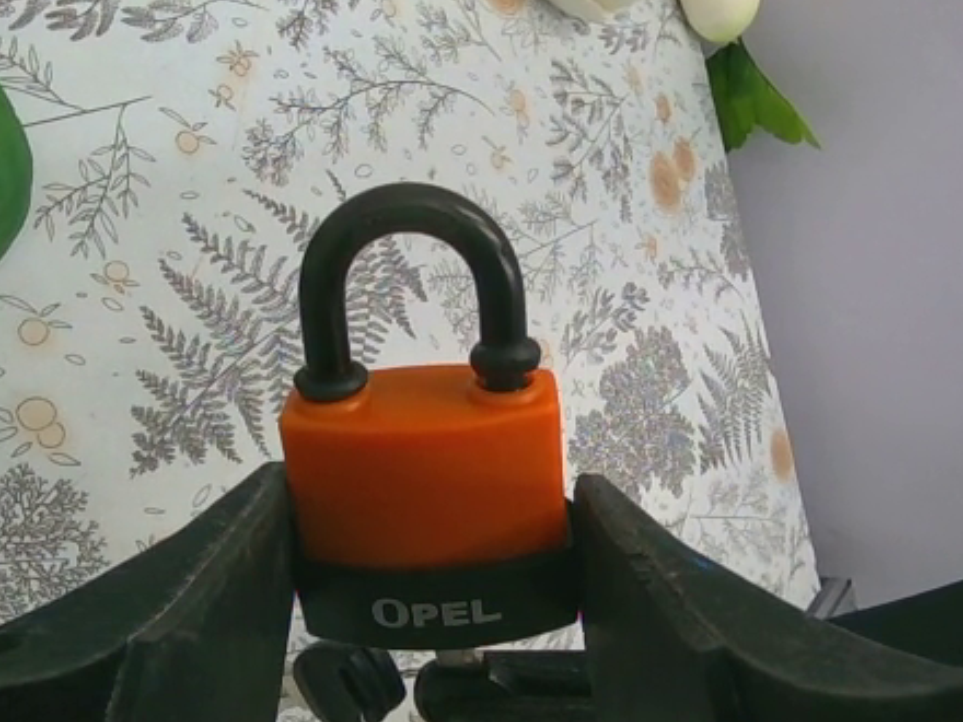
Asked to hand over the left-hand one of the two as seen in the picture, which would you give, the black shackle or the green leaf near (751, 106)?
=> the black shackle
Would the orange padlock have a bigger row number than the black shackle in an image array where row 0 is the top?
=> yes
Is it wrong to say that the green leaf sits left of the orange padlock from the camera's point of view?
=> yes
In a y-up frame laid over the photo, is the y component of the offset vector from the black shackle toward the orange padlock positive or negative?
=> negative
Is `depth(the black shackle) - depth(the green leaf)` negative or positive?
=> negative
